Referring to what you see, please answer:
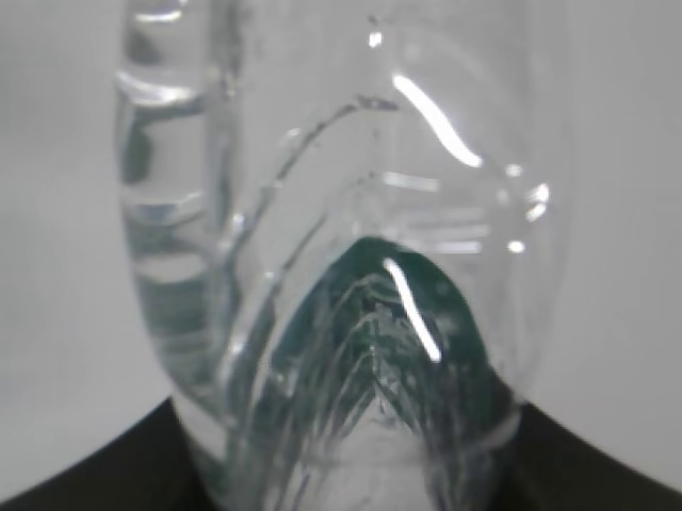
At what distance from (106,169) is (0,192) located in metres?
0.065

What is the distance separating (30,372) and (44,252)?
2.45 inches

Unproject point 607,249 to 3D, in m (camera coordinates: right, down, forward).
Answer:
(0.141, 0.007, 0.281)

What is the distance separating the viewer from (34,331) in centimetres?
26.7

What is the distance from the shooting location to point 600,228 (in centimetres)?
28.1

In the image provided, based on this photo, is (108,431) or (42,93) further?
(108,431)

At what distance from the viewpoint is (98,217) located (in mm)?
296

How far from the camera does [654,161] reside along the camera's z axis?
276 millimetres

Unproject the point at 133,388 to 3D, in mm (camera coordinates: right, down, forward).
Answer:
(-141, 102, 354)

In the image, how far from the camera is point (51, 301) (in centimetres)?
27.4

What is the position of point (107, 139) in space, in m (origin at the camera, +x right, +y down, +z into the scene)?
(-0.124, -0.051, 0.277)

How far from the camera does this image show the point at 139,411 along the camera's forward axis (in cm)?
36.4

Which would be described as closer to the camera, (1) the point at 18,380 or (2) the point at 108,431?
(1) the point at 18,380

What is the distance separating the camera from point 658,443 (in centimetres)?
28.0

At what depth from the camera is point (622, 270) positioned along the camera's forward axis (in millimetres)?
280

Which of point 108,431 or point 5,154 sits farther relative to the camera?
point 108,431

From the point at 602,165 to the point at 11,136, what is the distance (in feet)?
0.956

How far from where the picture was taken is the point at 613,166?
281 mm

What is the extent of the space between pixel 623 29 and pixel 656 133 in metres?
0.058

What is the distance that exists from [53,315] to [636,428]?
314mm

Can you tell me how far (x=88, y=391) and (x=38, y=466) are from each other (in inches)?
1.80
